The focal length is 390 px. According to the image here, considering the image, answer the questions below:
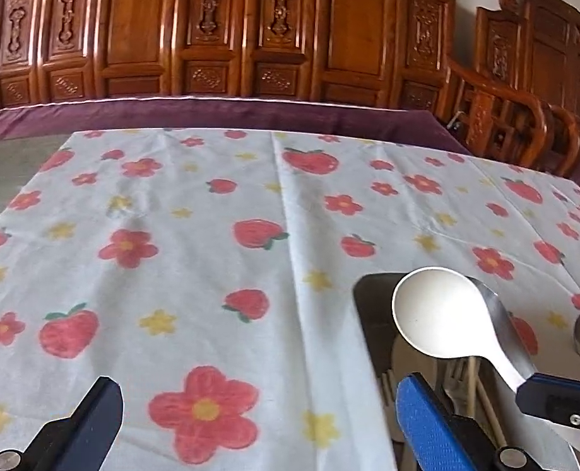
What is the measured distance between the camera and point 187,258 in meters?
0.341

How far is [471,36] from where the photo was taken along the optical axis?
1194 mm

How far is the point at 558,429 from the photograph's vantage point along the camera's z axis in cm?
13.2

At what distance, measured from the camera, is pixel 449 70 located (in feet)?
3.815

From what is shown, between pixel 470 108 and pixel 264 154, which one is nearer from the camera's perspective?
pixel 264 154

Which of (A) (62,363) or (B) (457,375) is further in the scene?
(B) (457,375)

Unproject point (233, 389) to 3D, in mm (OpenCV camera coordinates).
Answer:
(-36, 101, 239)

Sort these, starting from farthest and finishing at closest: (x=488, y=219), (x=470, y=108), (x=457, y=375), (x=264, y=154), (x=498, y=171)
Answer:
(x=470, y=108) > (x=498, y=171) > (x=264, y=154) > (x=488, y=219) > (x=457, y=375)

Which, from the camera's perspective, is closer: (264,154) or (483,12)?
(264,154)

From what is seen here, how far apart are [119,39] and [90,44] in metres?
0.103

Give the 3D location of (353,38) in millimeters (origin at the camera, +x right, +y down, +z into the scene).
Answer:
(213, -646, 1144)

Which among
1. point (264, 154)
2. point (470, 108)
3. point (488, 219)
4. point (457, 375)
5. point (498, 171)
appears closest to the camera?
point (457, 375)

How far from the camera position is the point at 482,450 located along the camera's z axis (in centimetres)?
7.5

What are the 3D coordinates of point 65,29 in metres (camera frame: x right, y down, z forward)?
(-0.736, -0.729, 1.022)

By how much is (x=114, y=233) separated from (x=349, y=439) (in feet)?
0.935

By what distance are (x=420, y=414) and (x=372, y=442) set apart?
106mm

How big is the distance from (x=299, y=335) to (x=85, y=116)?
0.986 meters

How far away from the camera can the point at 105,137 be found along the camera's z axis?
1.820ft

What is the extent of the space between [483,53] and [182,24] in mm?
1040

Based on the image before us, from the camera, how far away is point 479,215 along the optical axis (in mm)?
483

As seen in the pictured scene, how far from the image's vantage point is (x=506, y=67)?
1.202 meters

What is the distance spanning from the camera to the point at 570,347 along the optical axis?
0.303 m

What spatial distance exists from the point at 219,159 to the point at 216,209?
126mm
